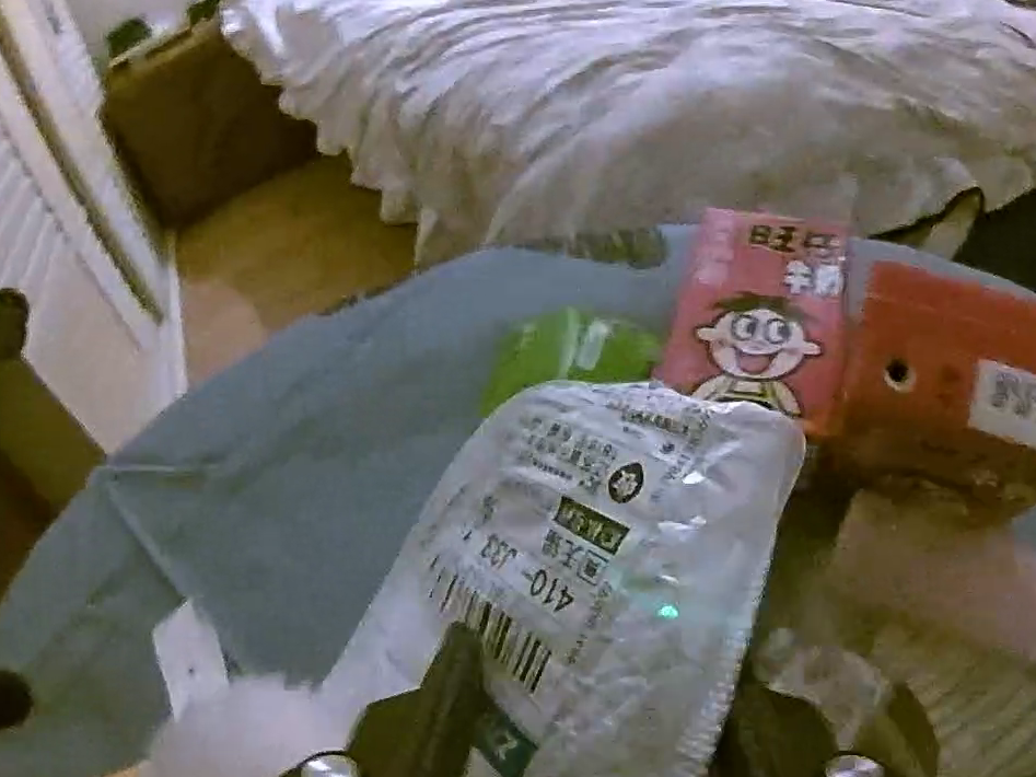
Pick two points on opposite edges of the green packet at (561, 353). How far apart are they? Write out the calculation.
True size ≈ 5.4 cm
Edge pixels: (495, 368), (651, 333)
Apparent size = √((651 − 495)² + (368 − 333)²) = 160 px
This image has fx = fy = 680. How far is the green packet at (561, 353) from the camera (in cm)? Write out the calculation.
Depth = focal length × true size / apparent size = 680 × 5.4 / 160 = 23.0 cm
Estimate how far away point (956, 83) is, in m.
0.487
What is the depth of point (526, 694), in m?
0.107
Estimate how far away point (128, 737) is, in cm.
17.0
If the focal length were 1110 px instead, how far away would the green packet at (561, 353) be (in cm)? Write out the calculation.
Depth = focal length × true size / apparent size = 1110 × 5.4 / 160 = 37.5 cm
